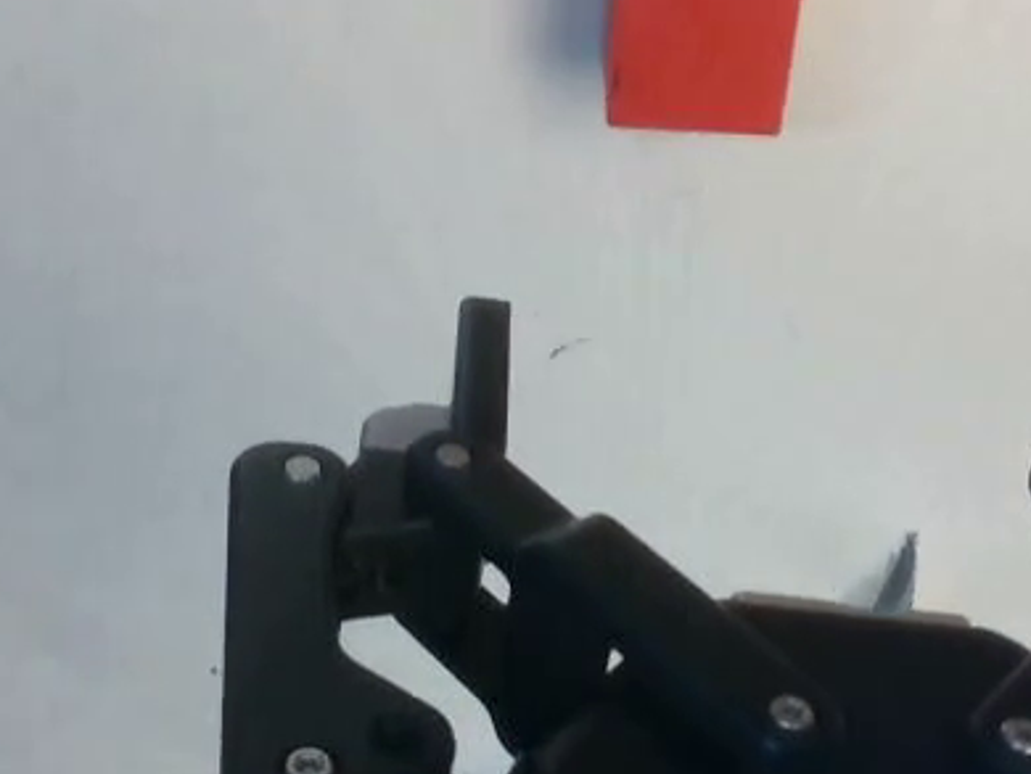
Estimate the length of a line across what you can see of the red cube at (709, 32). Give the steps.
Actual size ≈ 5.1 cm
Edges: (606, 26), (796, 38)
Apparent size = √((796 - 606)² + (38 - 26)²) = 190 px
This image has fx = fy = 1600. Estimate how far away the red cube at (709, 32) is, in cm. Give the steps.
Distance from the camera = focal length × actual size / apparent size = 1600 × 5.1 / 190 = 42.9 cm
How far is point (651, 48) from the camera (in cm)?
43.3
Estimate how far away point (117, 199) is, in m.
0.52
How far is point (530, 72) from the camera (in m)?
0.49
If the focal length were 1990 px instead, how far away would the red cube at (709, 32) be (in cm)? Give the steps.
Distance from the camera = focal length × actual size / apparent size = 1990 × 5.1 / 190 = 53.4 cm
